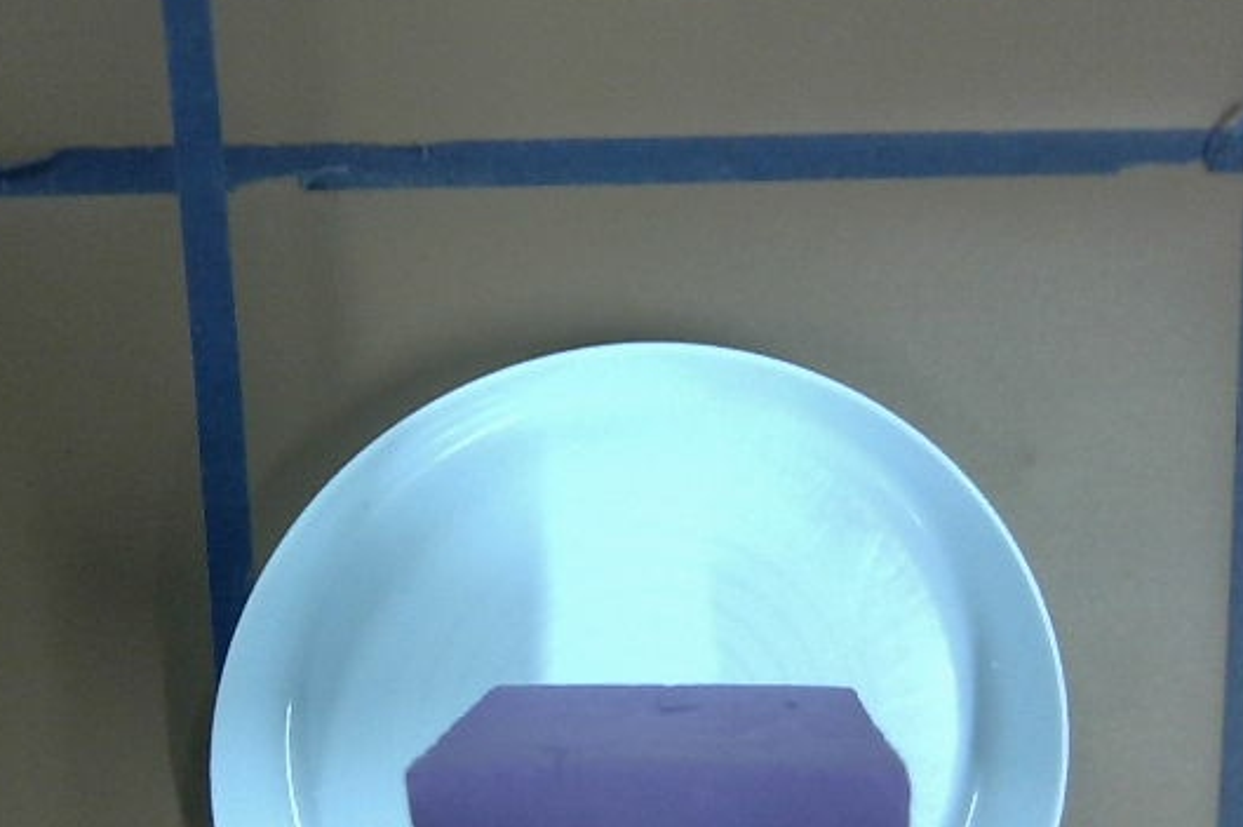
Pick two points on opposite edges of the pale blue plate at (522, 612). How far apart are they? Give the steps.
Real size: about 18.1 cm
Opposite edges: (227, 665), (1053, 633)
Size in the image = sqrt((1053 - 227)^2 + (665 - 633)^2) = 827 px
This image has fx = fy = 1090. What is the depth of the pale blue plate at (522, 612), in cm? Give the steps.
Depth = focal length * real size / size in the image = 1090 * 18.1 / 827 = 23.9 cm
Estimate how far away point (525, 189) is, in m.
0.234
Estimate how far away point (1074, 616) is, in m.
0.257
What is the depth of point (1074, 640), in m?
0.258
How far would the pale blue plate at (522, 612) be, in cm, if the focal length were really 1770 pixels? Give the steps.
Depth = focal length * real size / size in the image = 1770 * 18.1 / 827 = 38.7 cm
